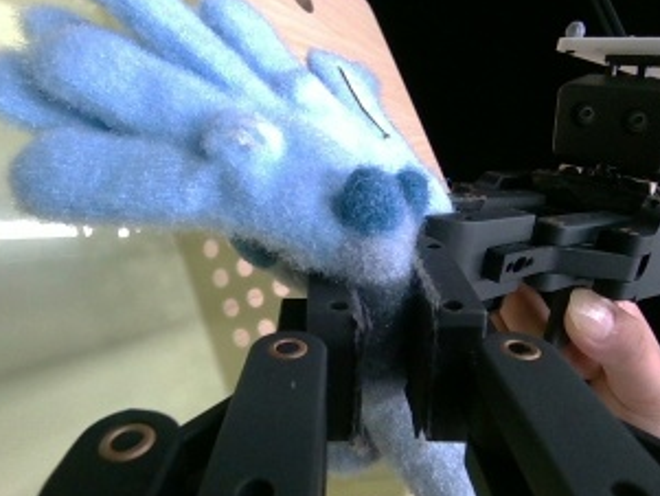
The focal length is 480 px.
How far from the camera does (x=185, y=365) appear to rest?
0.22 m

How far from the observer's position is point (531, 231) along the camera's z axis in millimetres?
135

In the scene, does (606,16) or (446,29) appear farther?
(446,29)

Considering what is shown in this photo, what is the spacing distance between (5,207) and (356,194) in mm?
159

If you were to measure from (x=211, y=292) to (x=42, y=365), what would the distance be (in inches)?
3.11

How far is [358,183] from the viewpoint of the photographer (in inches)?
3.55

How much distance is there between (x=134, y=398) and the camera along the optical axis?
197 mm

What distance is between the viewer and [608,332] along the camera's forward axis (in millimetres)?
162

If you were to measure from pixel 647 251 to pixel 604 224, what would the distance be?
0.01 metres

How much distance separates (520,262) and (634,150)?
0.09 meters

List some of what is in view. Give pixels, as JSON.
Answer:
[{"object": "wooden table", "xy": [340, 47]}]

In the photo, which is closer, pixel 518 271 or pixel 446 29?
pixel 518 271

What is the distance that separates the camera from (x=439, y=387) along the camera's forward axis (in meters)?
0.08

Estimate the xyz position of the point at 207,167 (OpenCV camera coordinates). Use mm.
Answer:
(-22, -15, 87)

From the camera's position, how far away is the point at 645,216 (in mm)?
145

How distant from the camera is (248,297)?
0.22 metres

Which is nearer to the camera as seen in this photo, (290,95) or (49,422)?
(290,95)

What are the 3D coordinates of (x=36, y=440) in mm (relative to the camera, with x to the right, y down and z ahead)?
(-102, 66, 165)
